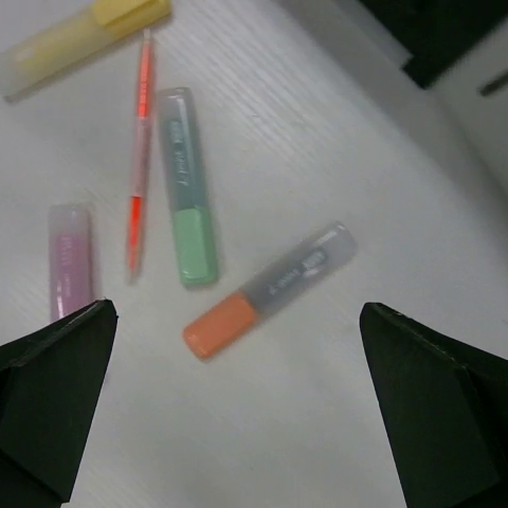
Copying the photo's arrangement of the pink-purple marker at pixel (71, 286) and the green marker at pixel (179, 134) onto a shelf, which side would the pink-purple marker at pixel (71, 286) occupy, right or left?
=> left
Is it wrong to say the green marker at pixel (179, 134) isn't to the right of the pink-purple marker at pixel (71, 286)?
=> yes
